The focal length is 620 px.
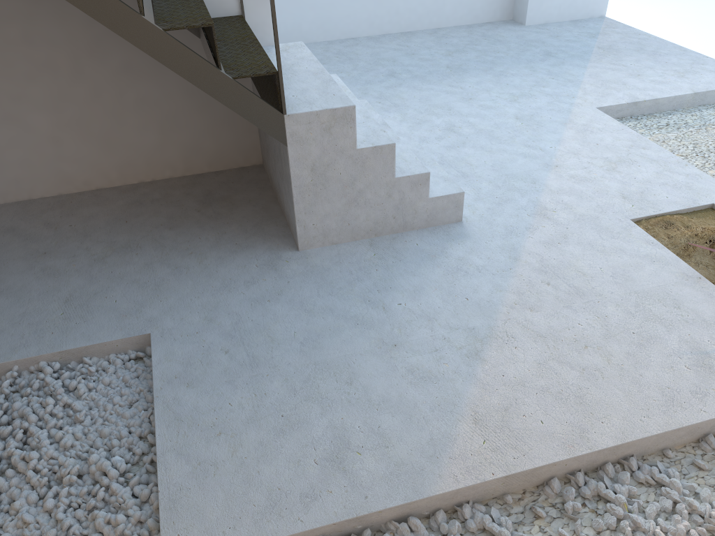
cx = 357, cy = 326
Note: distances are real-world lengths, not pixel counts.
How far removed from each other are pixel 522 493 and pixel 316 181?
176cm

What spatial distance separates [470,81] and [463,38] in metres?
1.34

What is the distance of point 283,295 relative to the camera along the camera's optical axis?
2969 millimetres

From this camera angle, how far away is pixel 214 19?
11.4ft

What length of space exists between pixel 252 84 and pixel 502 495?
2.85 m

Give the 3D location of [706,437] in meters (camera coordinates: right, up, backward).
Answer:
(1.31, -0.42, -2.32)

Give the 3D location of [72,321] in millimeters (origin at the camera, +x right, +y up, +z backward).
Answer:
(-1326, 23, -2866)

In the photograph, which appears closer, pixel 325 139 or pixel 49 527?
pixel 49 527

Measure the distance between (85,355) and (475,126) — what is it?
3.14 metres

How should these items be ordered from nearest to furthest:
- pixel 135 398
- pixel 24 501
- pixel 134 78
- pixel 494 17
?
pixel 24 501, pixel 135 398, pixel 134 78, pixel 494 17

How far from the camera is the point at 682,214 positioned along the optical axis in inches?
137

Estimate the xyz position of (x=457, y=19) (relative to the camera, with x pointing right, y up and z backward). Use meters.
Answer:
(1.08, 3.29, -6.63)

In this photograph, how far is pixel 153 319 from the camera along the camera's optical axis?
285cm

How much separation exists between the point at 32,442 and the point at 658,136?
447 cm

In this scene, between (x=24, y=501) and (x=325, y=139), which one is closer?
(x=24, y=501)

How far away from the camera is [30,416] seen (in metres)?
2.45

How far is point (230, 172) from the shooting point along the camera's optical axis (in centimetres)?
403

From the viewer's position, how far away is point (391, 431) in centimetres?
229

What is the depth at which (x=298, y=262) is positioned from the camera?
125 inches

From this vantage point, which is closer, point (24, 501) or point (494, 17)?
point (24, 501)

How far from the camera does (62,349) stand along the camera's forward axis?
2715mm

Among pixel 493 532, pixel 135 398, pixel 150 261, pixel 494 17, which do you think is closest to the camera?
pixel 493 532

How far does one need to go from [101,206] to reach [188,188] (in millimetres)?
524
